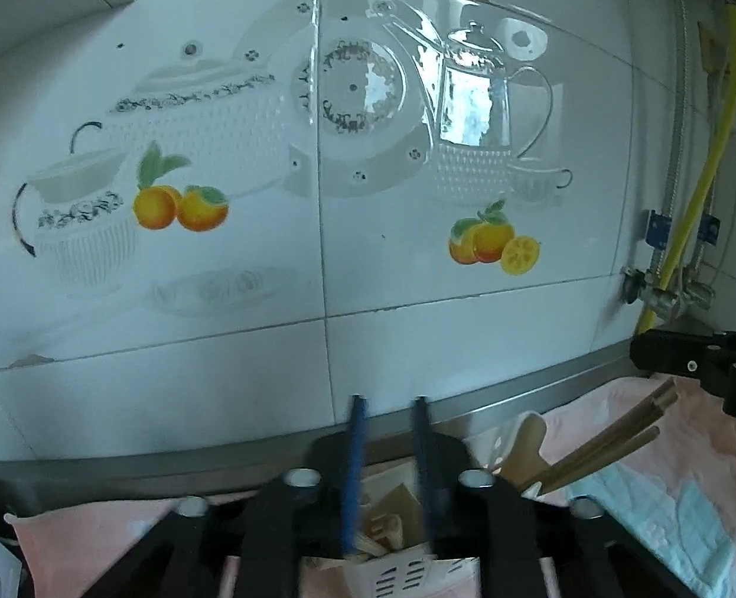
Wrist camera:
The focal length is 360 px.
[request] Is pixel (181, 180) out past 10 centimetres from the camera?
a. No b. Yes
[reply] b. Yes
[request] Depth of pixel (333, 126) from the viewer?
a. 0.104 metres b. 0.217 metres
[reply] b. 0.217 metres
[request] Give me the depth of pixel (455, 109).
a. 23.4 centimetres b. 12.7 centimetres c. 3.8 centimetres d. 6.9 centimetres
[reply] a. 23.4 centimetres
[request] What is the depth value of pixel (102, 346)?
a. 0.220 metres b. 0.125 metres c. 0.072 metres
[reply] a. 0.220 metres
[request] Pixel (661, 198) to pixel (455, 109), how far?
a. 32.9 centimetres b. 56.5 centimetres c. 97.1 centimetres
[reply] a. 32.9 centimetres
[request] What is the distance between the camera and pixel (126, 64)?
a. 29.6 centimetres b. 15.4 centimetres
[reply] b. 15.4 centimetres
